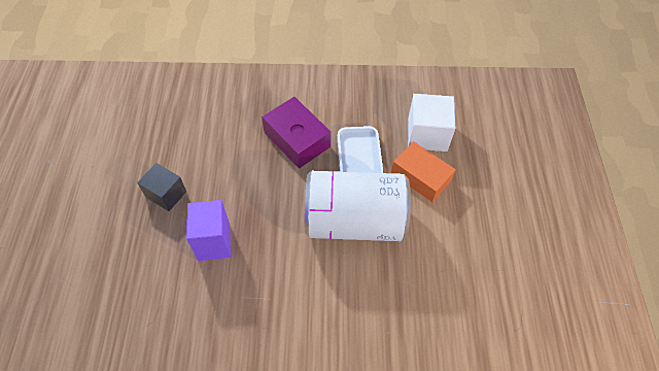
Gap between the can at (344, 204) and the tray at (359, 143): 0.8 inches
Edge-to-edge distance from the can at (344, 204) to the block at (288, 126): 1.5 inches
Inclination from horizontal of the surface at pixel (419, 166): 0°
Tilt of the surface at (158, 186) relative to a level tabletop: 0°
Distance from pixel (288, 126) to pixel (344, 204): 5.9 inches
